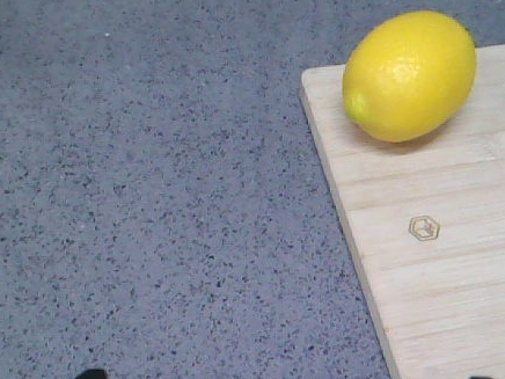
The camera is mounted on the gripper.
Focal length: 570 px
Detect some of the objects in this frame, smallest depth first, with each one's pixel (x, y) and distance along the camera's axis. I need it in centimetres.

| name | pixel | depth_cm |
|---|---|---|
| yellow lemon | [414, 71] | 29.9 |
| metal hex nut | [423, 227] | 31.3 |

